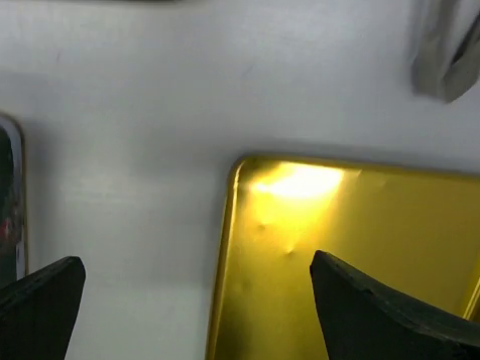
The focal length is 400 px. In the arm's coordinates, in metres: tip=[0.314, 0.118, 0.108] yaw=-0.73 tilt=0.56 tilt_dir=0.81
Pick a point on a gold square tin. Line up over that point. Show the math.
Gold square tin: pixel (443, 238)
Going straight down, the gripper lands at: (199, 199)
Offset right in the picture ≈ 0.147 m
Offset up in the picture ≈ -0.028 m
Picture right, in the arm's axes = (cos(yaw), sin(yaw)) = (cos(-0.73), sin(-0.73)) = (0.745, -0.667)
Picture up, in the arm's axes = (-sin(yaw), cos(yaw)) = (0.667, 0.745)
Move = offset right · picture right + offset up · picture up = 0.147 · (0.745, -0.667) + (-0.028) · (0.667, 0.745) = (0.091, -0.119) m
Target = tip + move = (0.314, 0.118) + (0.091, -0.119) = (0.405, -0.001) m
Distance to move = √(0.091² + (-0.119)²) = 0.150 m
Lined up before moving (within 0.02 m)? 0.150 ≥ 0.02, so no
